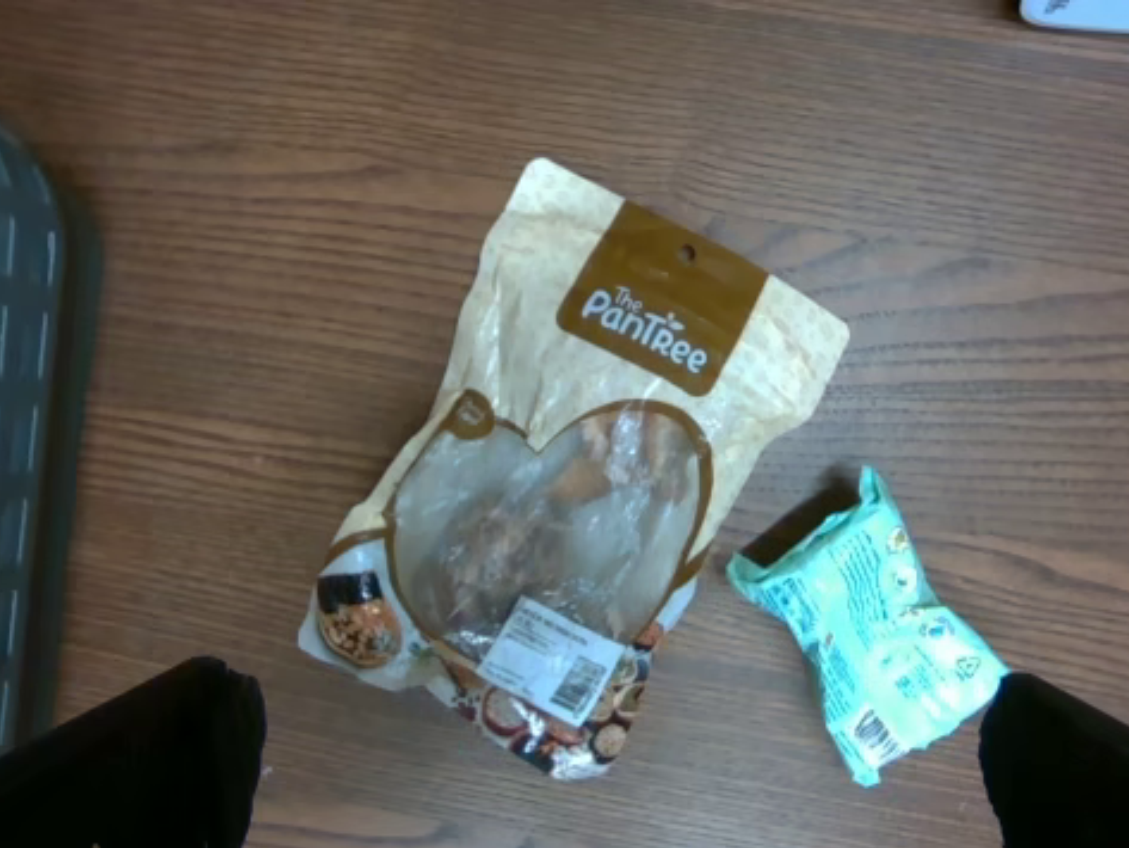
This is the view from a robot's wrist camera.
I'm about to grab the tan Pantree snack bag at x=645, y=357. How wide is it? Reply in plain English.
The physical width of the tan Pantree snack bag at x=645, y=357 comes out to 5 in.
